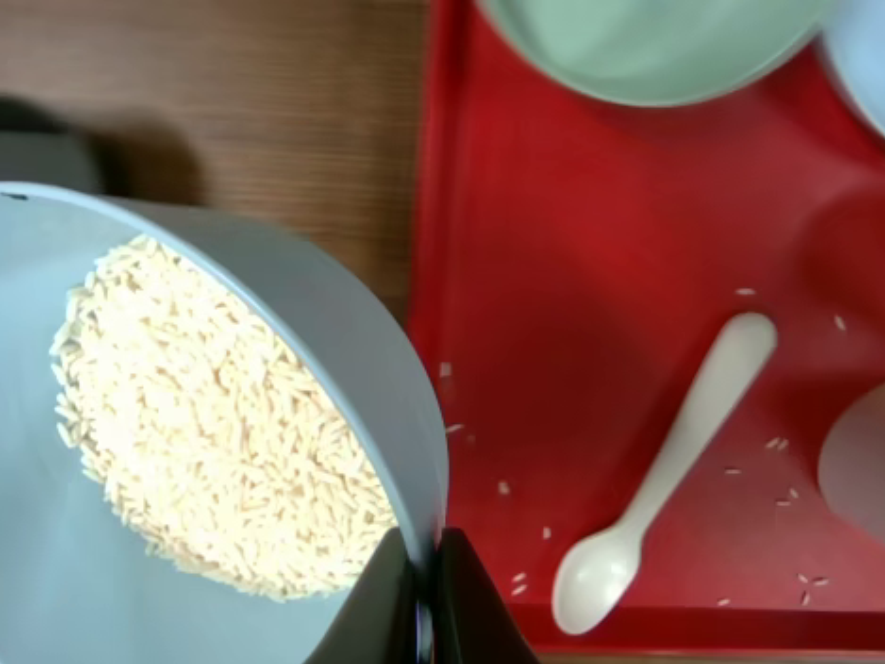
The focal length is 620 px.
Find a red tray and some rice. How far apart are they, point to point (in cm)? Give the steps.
Red tray: at (608, 214), depth ≈ 23.2 cm
Rice: at (206, 425), depth ≈ 13.2 cm
Difference across the image ≈ 13.4 cm
Depth difference = 23.2 - 13.2 = 10.0 cm
Straight-line distance = √(difference across the image² + depth difference²) = √(13.4² + 10.0²) = 16.7 cm
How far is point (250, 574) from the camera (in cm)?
13.9
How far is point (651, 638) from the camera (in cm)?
28.1
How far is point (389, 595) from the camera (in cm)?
7.1
